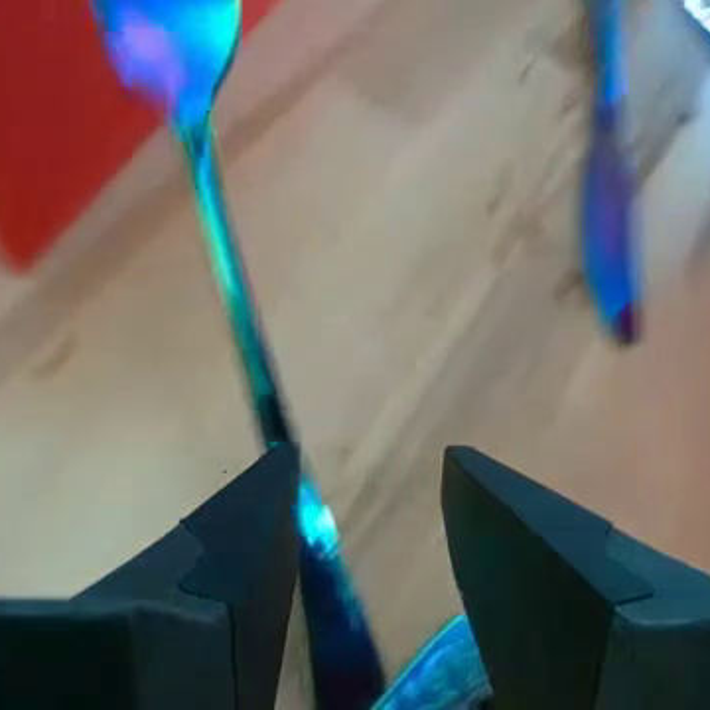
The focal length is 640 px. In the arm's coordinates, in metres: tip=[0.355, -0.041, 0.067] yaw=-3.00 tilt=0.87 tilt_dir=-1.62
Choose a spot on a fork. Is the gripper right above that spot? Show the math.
Fork: pixel (221, 279)
Going straight down, the gripper lands at: (280, 554)
Gap right in the image: about -0.021 m
Gap up in the image: about 0.081 m
Image right, in the arm's axes = (cos(yaw), sin(yaw)) = (cos(-3.00), sin(-3.00)) = (-0.990, -0.141)
Image up, in the arm's axes = (-sin(yaw), cos(yaw)) = (0.141, -0.990)
Move = gap right * image right + gap up * image up = -0.021 * (-0.990, -0.141) + 0.081 * (0.141, -0.990) = (0.032, -0.077) m
Target = tip + move = (0.355, -0.041) + (0.032, -0.077) = (0.387, -0.118) m
Distance to move = sqrt(0.032^2 + (-0.077)^2) = 0.083 m
Lined up (within 0.02 m)? 0.083 >= 0.02, so no
